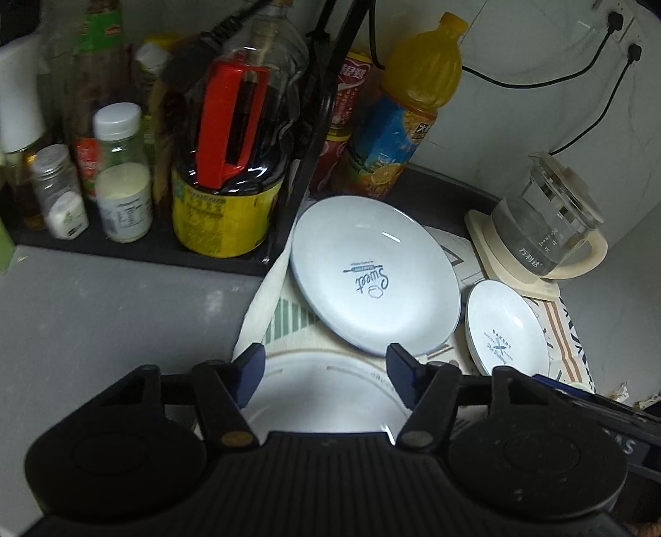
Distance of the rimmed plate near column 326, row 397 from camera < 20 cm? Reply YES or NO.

NO.

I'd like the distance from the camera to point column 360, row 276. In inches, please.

13.7 in.

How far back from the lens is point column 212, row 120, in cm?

16.8 cm.

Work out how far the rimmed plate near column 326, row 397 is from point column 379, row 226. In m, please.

0.220 m.

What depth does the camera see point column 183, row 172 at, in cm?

21.1 cm.

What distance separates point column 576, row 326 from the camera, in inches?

19.5 in.

